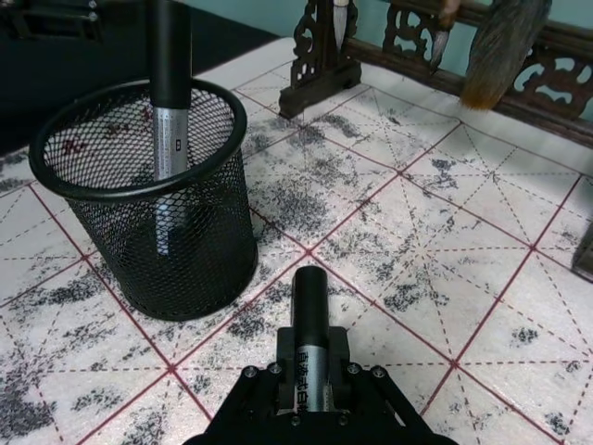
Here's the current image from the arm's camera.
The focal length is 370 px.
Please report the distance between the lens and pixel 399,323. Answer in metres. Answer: It's about 0.193 meters away.
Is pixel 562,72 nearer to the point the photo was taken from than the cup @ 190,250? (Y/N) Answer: N.
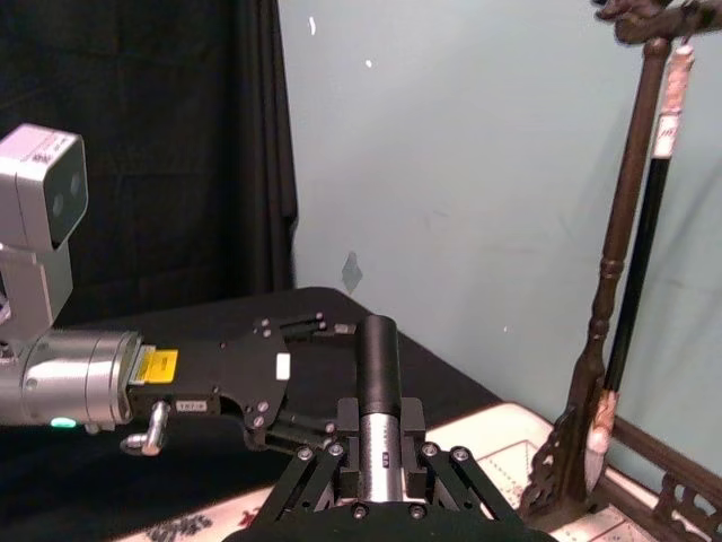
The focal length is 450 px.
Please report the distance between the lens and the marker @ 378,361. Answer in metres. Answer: It's about 0.169 meters away.
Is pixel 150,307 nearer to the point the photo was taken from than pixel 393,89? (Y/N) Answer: N.
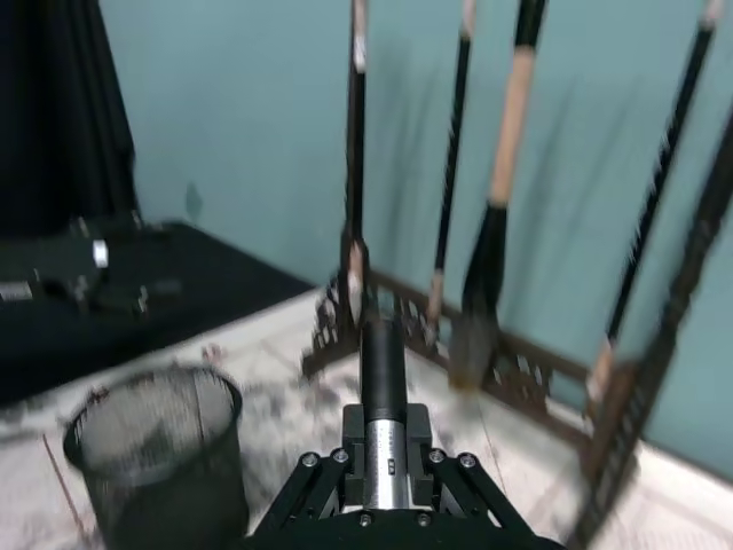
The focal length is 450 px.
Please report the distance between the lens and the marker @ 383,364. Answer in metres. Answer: It's about 0.169 meters away.
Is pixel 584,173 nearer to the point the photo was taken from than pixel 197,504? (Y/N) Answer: N.
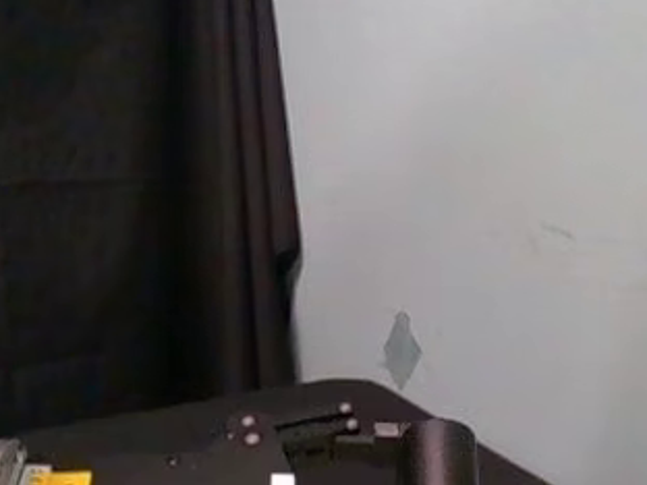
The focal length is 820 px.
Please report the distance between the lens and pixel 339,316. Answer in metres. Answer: It's about 0.868 meters away.
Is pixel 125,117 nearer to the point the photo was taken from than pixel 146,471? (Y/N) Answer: N.
